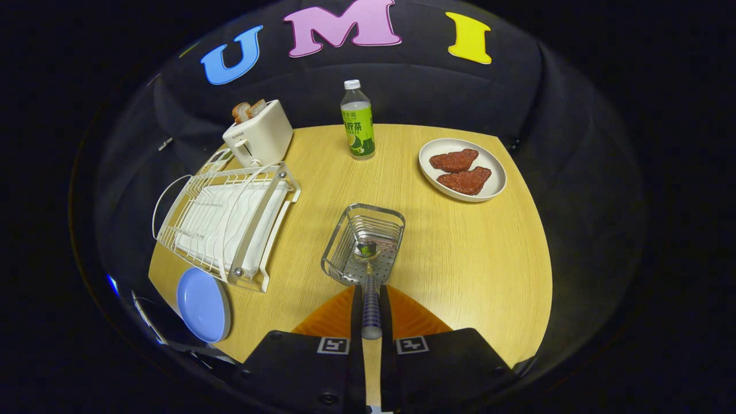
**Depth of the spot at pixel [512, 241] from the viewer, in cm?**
It's about 27.8 centimeters away.

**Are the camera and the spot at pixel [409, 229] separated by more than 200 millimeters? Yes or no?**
Yes

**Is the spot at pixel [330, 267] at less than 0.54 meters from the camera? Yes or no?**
Yes

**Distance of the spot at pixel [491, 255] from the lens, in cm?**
Roughly 27.0 centimeters from the viewpoint.

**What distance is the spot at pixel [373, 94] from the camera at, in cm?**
Its depth is about 51.2 centimeters.

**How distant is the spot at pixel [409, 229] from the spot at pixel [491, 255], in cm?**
They're about 15.7 centimeters apart.

